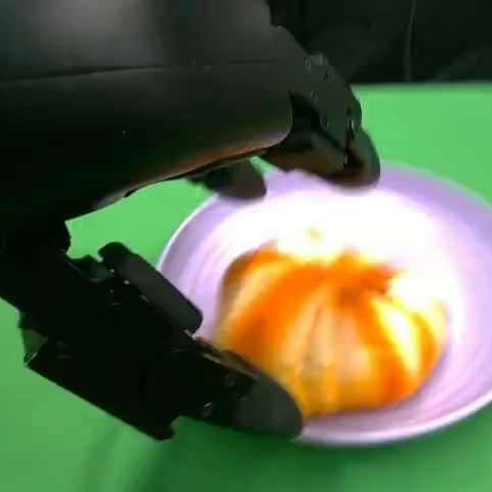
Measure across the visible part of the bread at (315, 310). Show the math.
Physical size ~ 9.5 cm
Edges: (247, 254), (414, 392)
Size in the image = sqrt((414 - 247)**2 + (392 - 254)**2) = 217 px
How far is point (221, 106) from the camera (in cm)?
7.3
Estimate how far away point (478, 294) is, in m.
0.221
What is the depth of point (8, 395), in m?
0.190
